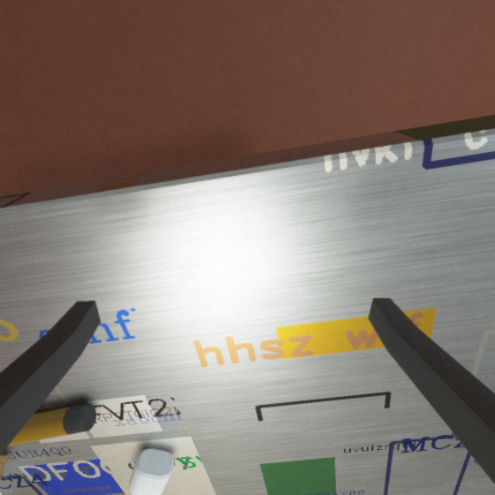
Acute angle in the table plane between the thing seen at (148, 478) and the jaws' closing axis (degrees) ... 71
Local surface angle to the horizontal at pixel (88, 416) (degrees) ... 90
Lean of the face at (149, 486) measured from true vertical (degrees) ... 90
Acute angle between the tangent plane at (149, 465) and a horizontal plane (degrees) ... 90
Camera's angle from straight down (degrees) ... 29
